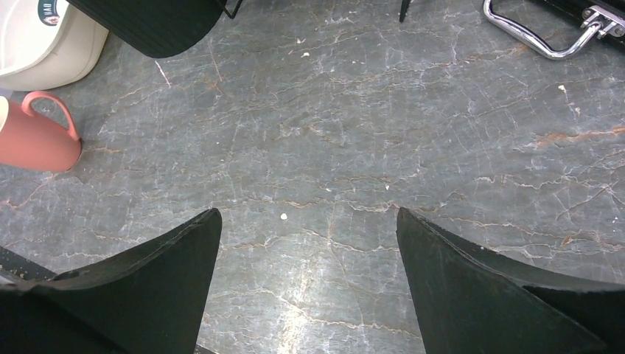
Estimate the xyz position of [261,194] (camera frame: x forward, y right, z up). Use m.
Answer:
(0.355, -0.055, -0.018)

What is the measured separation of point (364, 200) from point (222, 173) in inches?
6.86

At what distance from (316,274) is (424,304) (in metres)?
0.20

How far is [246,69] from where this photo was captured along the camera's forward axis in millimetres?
420

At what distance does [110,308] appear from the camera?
0.07 metres

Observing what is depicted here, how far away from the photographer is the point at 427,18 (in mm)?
352

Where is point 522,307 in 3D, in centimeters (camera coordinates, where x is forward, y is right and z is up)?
(6.1, 4.1, -2.5)

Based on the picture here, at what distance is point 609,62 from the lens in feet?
0.91

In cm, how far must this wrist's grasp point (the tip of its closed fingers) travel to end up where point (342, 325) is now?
18.2

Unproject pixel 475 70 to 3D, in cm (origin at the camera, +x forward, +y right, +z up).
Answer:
(31.6, 16.5, 10.8)

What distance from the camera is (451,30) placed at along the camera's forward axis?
0.34m

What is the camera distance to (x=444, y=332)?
0.10 m

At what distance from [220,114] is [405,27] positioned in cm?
24.7

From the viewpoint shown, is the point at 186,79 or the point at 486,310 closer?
the point at 486,310

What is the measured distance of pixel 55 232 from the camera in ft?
1.47

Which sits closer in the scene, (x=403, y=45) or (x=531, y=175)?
(x=531, y=175)

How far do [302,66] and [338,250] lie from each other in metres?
0.23

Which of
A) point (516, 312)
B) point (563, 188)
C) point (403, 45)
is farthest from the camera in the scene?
point (403, 45)

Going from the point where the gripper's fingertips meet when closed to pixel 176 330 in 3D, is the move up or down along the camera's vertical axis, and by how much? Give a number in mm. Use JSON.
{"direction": "down", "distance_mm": 31}

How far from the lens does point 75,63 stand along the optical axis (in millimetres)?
502

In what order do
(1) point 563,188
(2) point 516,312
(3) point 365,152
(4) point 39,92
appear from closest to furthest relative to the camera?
1. (2) point 516,312
2. (1) point 563,188
3. (3) point 365,152
4. (4) point 39,92

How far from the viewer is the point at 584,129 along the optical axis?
0.27 metres

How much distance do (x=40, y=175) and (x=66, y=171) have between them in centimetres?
6.0

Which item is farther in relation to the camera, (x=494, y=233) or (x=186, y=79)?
(x=186, y=79)

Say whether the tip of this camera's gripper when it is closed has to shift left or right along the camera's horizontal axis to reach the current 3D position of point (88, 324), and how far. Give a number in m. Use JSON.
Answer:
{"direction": "left", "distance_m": 0.042}

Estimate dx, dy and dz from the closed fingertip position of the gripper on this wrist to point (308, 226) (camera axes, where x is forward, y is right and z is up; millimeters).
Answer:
(176, -2, -32)

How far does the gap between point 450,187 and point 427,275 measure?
0.20m
